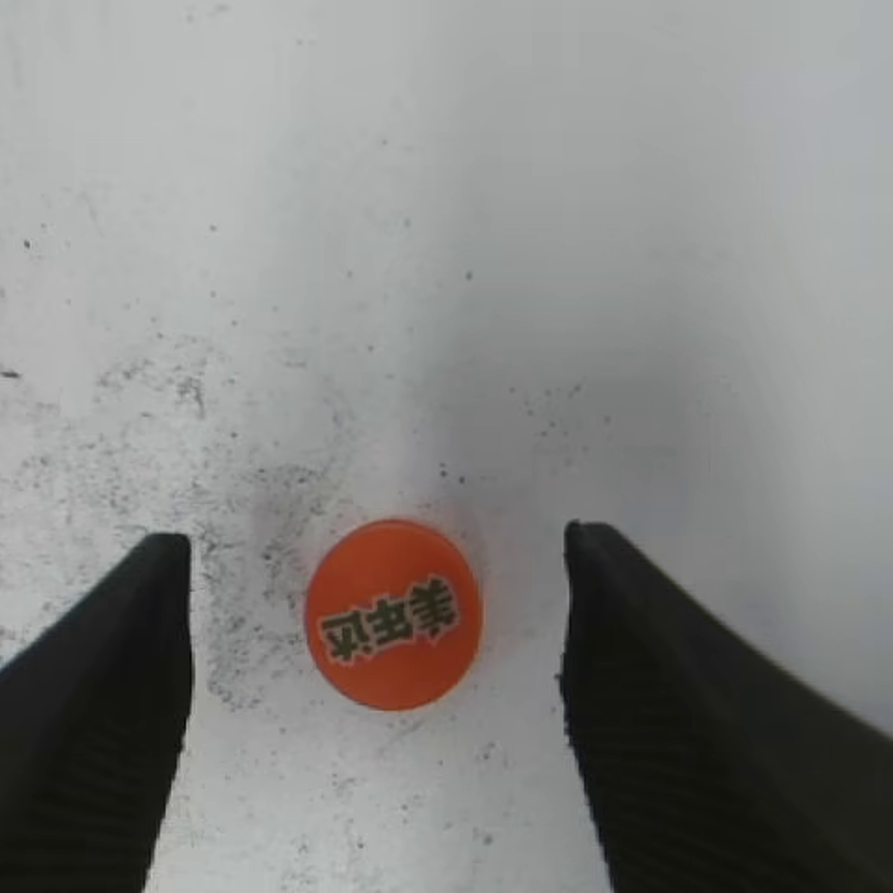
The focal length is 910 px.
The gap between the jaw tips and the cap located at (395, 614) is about 23 millimetres.
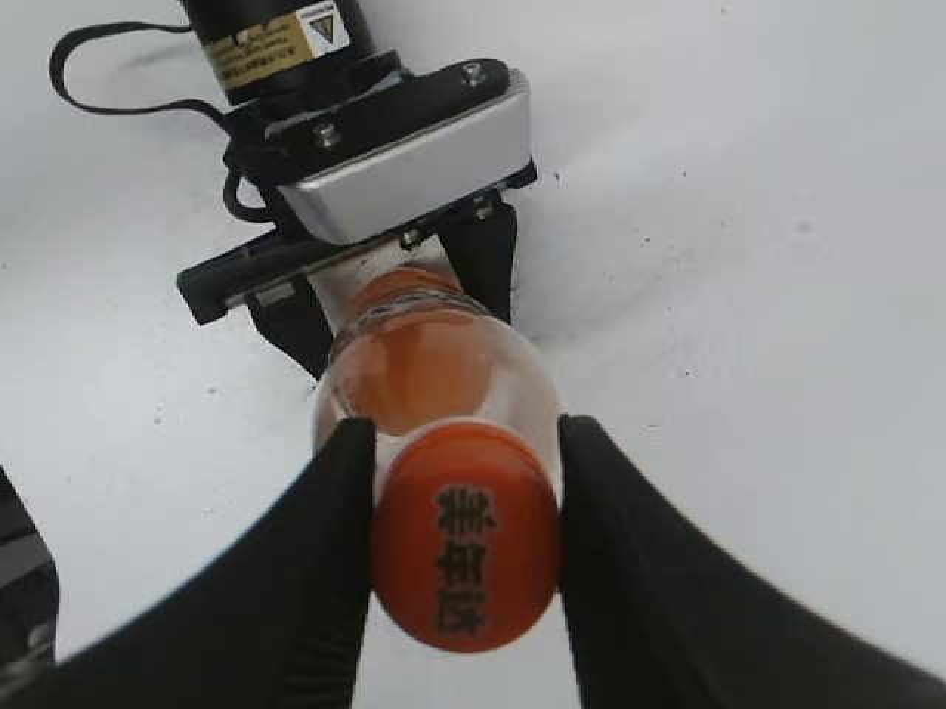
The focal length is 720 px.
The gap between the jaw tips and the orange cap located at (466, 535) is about 18 millimetres.
